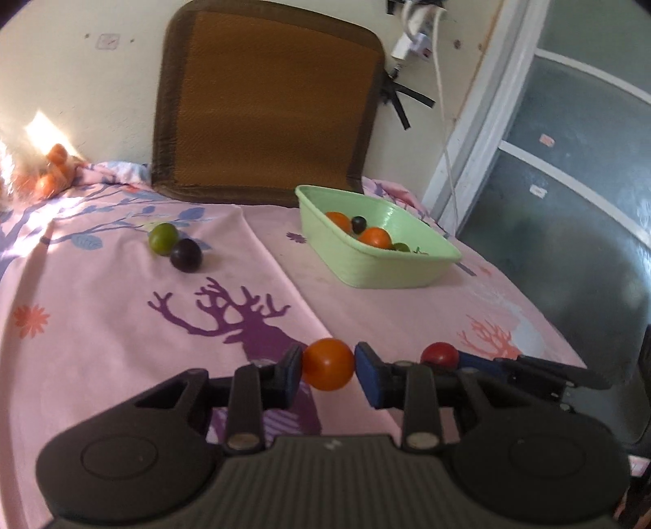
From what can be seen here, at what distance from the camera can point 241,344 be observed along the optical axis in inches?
7.71

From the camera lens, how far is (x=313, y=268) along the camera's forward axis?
0.309 metres

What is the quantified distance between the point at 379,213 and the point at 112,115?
17.40 inches

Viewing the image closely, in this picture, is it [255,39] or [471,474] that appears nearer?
[471,474]

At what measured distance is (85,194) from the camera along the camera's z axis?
0.291 meters

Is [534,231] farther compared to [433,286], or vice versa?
[534,231]

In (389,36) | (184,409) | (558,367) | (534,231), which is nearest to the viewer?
(184,409)

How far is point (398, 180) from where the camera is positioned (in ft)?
2.238

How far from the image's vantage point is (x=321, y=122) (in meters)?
0.475

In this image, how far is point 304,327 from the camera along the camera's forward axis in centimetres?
23.3

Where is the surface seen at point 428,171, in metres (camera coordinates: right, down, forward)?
(0.240, -0.277, 0.711)

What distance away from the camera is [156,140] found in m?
0.366

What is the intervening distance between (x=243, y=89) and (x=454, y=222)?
56.1 centimetres

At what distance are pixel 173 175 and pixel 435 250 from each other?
0.399 m

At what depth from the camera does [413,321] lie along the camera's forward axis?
0.956 feet

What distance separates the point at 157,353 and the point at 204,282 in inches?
3.30

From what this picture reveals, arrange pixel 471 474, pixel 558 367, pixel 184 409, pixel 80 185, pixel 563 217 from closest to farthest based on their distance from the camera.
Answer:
pixel 471 474 < pixel 184 409 < pixel 558 367 < pixel 80 185 < pixel 563 217

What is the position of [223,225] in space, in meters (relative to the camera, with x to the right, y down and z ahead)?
(-0.124, -0.062, 0.323)

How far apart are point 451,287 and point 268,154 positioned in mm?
355

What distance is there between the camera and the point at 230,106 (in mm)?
388

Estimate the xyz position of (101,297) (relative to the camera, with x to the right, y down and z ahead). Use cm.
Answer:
(-17.2, 1.3, 17.5)

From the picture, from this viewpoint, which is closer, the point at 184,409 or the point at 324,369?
the point at 184,409

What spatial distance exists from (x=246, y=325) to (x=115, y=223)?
0.195 m
